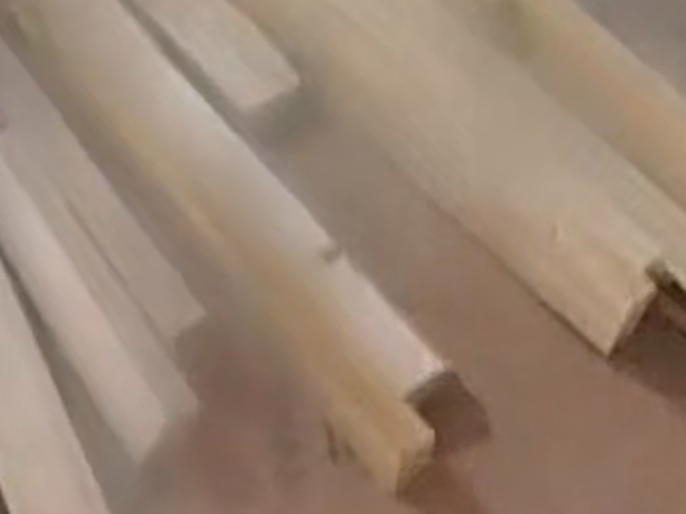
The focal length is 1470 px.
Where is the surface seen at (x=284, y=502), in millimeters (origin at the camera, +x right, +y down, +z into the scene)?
(-23, 99, 589)

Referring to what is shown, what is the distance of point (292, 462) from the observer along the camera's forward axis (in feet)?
1.955

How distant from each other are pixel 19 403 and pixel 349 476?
13.7cm

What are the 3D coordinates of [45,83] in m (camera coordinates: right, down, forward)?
(-0.134, -0.078, 0.661)

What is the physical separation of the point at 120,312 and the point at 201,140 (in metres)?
0.090

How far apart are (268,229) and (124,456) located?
0.117 m

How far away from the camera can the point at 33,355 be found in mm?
594

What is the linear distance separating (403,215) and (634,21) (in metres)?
0.177

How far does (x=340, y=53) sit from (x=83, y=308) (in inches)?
7.28

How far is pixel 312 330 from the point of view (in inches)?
23.82

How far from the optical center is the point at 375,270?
0.669 metres

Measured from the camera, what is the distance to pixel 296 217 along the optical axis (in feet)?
2.076

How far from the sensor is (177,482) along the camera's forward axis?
573 millimetres

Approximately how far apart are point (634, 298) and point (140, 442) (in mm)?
210

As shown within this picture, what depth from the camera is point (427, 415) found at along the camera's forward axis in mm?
611

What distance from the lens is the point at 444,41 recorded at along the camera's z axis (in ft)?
2.307

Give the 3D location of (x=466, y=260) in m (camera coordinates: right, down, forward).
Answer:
(0.054, 0.002, 0.667)

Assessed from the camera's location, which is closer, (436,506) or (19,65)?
(436,506)

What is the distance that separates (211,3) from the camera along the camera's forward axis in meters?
0.721
